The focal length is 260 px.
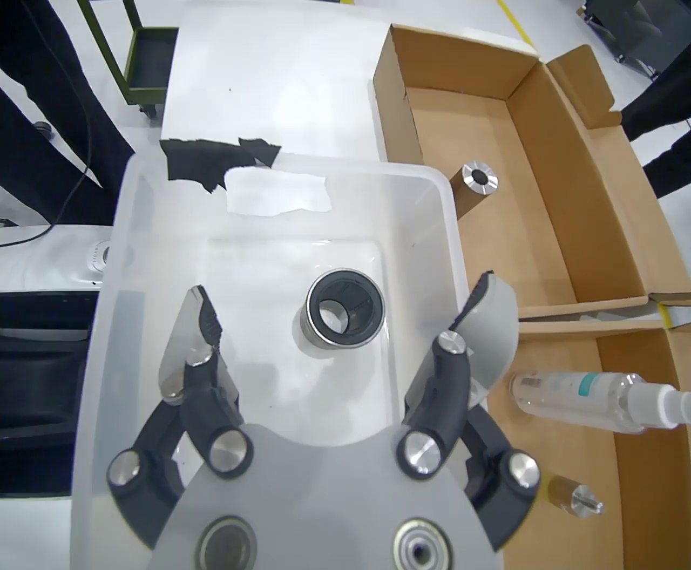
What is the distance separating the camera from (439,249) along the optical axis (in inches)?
6.60

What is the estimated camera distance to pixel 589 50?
0.904 ft

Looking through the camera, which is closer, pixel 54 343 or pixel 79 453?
pixel 79 453

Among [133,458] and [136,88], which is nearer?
[133,458]

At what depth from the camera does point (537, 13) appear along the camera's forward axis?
71.74 inches

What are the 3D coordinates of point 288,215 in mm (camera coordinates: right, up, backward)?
(-39, 49, -210)

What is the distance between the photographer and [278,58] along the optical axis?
31.6cm

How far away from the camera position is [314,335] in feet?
0.549

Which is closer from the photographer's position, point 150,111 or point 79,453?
point 79,453

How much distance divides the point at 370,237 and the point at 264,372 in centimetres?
15.2

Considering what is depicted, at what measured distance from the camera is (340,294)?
0.185m

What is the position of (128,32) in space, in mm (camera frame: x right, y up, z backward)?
(-925, 1089, -1037)

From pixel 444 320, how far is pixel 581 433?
0.229 metres

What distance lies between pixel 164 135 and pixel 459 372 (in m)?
0.331

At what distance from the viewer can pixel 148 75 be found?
0.856 m

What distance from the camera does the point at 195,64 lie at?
0.294 metres

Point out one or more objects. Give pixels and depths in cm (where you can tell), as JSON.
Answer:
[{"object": "metal cylinder", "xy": [478, 181], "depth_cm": 23.4}, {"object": "spray bottle", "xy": [588, 402], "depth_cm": 16.3}, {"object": "clear plastic bin", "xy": [286, 168]}, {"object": "small metal stud", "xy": [575, 496], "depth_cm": 17.2}]

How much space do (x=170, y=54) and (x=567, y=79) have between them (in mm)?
1237
